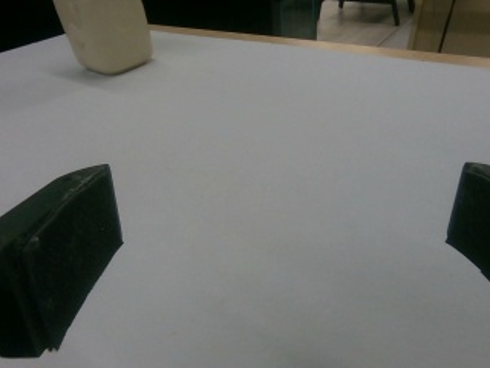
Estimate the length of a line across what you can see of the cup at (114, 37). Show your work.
True size ≈ 9.7 cm
Endpoints: (68, 37), (150, 37)
Size in the image = 150 - 68 = 82 px
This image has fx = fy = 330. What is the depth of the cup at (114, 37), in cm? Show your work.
Distance = focal length × true size / size in the image = 330 × 9.7 / 82 = 39.0 cm
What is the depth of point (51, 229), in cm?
6.3
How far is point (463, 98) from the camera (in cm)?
29.8
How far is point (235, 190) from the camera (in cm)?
22.2
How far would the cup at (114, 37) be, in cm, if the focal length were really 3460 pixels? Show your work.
Distance = focal length × true size / size in the image = 3460 × 9.7 / 82 = 409.3 cm
